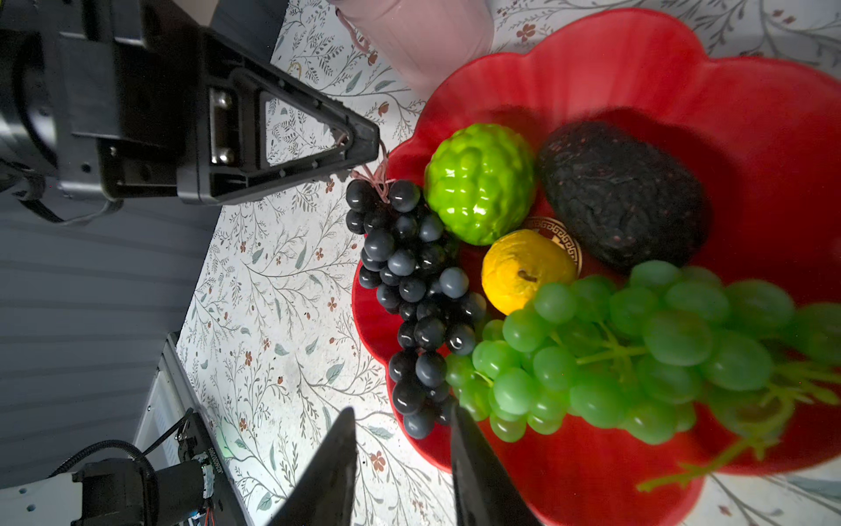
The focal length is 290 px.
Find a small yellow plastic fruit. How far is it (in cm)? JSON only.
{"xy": [524, 264], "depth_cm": 15.5}
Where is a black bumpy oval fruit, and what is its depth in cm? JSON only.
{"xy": [626, 198], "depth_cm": 13.5}
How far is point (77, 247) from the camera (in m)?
0.462
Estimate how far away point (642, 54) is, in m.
0.154
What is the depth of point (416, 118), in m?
0.296
